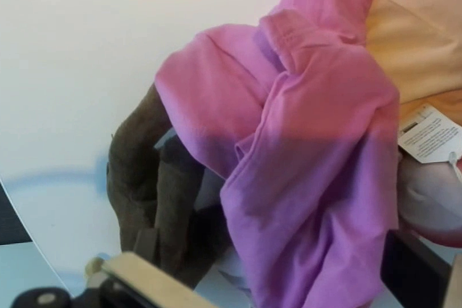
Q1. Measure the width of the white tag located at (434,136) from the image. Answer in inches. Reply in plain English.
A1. To fit around the white tag located at (434,136), the fingers should spread 1.7 in.

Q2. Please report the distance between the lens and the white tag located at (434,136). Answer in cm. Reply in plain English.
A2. Looking through the camera, the white tag located at (434,136) is about 26.7 cm away.

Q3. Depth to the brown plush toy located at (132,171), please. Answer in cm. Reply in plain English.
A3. In camera coordinates, the brown plush toy located at (132,171) has a depth of 27.0 cm.

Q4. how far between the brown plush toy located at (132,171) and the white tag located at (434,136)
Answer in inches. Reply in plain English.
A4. From the brown plush toy located at (132,171) to the white tag located at (434,136) it is 7.7 in.

